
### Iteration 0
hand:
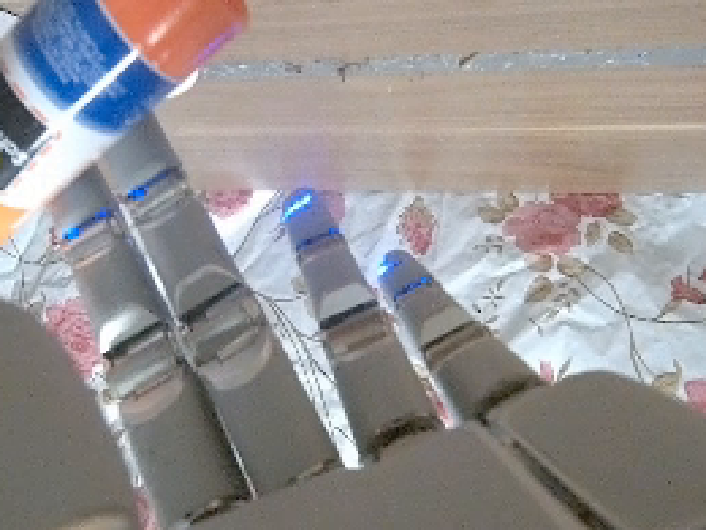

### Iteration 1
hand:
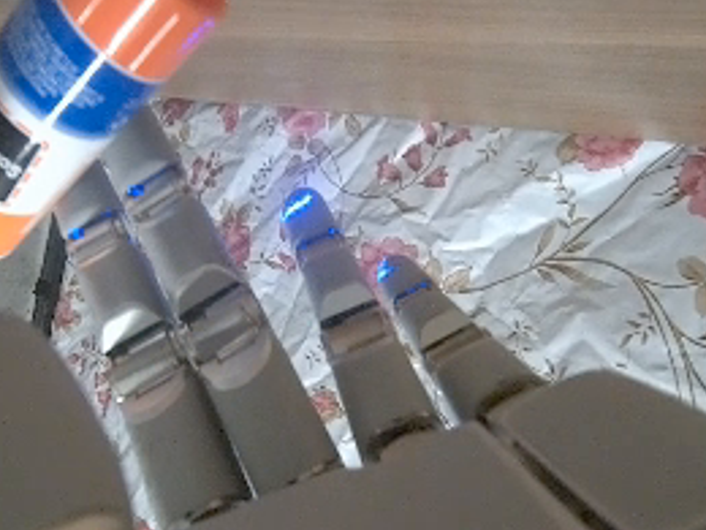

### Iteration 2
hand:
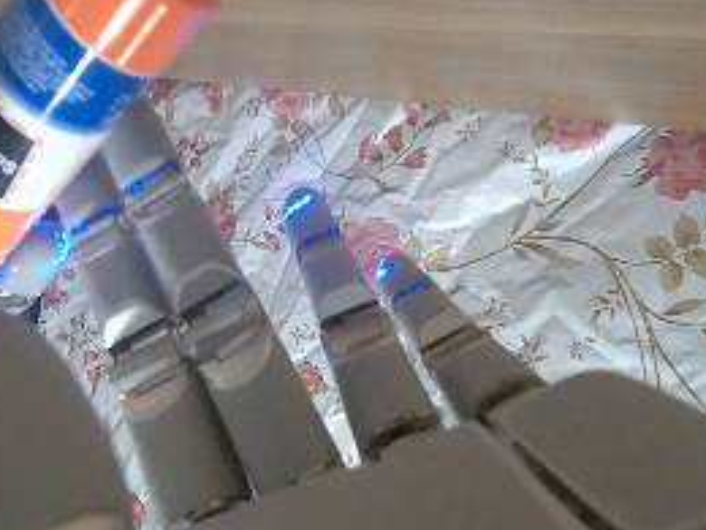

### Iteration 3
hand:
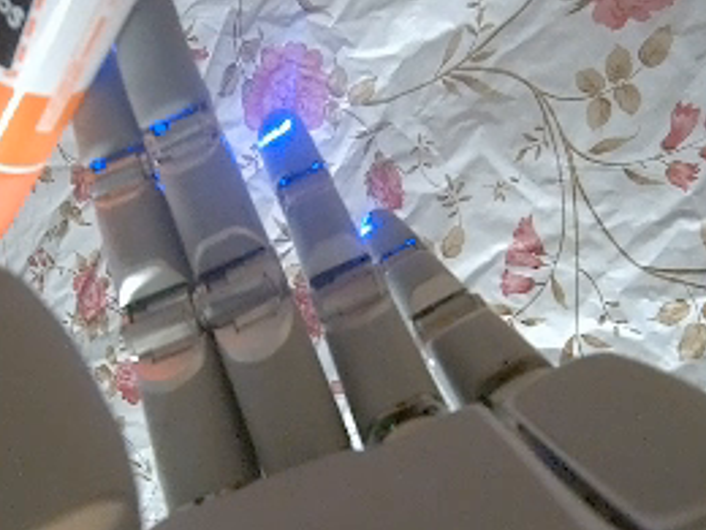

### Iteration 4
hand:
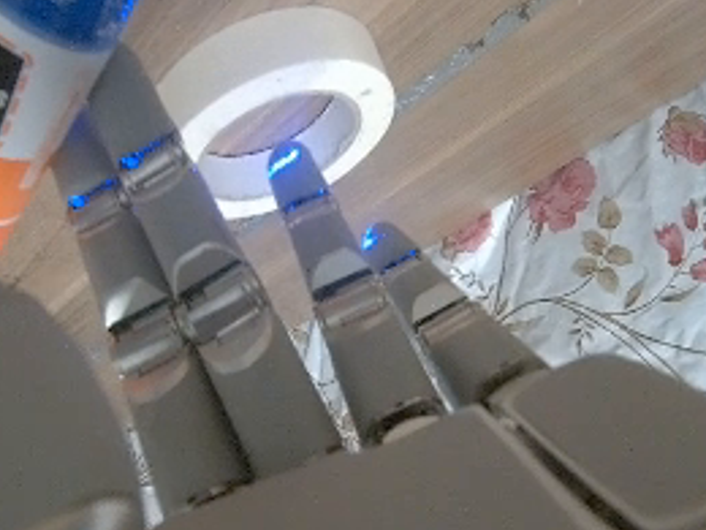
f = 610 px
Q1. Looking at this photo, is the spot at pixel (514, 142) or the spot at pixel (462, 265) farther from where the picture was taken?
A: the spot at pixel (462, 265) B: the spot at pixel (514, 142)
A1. A: the spot at pixel (462, 265)

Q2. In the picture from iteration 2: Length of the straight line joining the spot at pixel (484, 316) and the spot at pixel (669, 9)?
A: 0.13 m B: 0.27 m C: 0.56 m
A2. B: 0.27 m

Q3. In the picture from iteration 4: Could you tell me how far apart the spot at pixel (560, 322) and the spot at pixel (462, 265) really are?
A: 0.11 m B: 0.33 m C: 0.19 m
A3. A: 0.11 m

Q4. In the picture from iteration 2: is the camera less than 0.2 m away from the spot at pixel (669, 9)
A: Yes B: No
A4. B: No

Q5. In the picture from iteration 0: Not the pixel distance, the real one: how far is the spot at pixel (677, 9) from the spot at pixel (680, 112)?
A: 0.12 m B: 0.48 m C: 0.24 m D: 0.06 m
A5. A: 0.12 m

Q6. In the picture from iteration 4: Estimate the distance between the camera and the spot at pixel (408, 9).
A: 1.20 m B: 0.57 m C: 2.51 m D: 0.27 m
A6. D: 0.27 m

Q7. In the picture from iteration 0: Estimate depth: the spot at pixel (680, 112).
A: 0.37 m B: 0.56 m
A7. A: 0.37 m

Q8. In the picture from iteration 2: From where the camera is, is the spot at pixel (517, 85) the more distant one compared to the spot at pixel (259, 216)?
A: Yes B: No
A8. B: No

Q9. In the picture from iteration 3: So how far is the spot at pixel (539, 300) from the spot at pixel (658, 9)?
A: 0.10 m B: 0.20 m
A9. B: 0.20 m

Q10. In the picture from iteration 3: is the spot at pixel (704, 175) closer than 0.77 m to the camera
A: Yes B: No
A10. A: Yes

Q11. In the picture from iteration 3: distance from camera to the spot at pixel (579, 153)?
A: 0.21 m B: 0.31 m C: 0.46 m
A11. C: 0.46 m

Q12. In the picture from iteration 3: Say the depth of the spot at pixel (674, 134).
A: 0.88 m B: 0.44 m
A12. B: 0.44 m

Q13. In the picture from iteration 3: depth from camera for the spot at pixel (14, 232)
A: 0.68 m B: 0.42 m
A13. A: 0.68 m

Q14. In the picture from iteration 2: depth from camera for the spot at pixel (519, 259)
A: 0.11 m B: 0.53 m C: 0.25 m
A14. B: 0.53 m

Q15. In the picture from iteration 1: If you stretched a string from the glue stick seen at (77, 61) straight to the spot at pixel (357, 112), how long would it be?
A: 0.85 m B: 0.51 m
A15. B: 0.51 m

